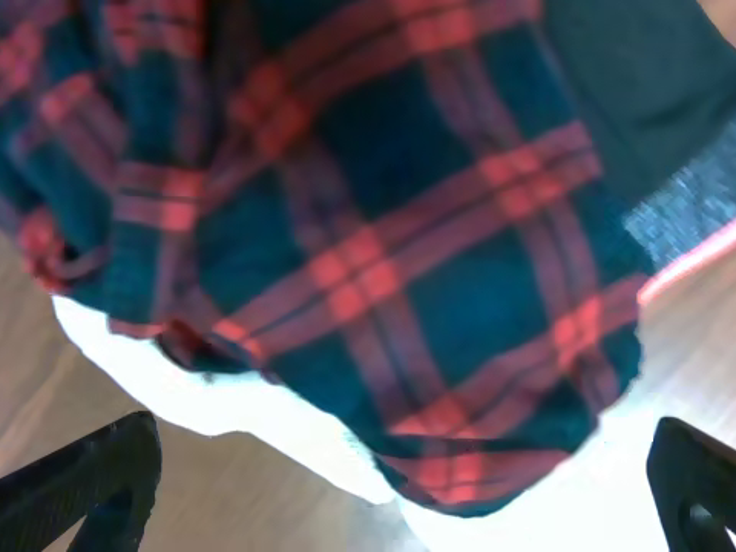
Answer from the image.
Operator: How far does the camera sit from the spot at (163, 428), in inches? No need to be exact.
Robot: 12 inches
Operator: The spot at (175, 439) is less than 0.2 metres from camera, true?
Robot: no
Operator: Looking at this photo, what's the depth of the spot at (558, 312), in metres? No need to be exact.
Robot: 0.20 metres
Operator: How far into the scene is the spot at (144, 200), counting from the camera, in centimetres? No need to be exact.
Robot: 21 centimetres
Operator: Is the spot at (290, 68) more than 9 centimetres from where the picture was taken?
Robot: yes
